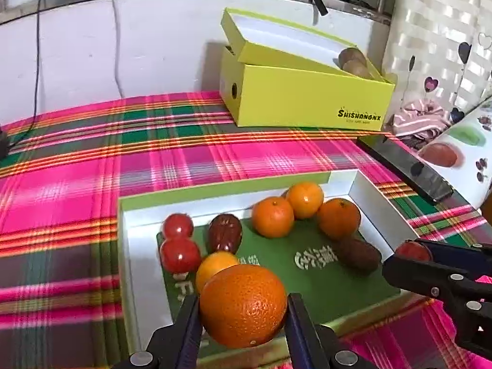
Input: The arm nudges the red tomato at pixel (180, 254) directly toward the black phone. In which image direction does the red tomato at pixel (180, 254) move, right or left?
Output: Right
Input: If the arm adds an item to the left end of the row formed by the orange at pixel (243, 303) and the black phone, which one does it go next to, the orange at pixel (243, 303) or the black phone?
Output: The orange
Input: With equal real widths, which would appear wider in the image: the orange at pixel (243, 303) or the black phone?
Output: The orange
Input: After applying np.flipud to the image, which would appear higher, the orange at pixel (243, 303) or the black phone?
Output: The orange
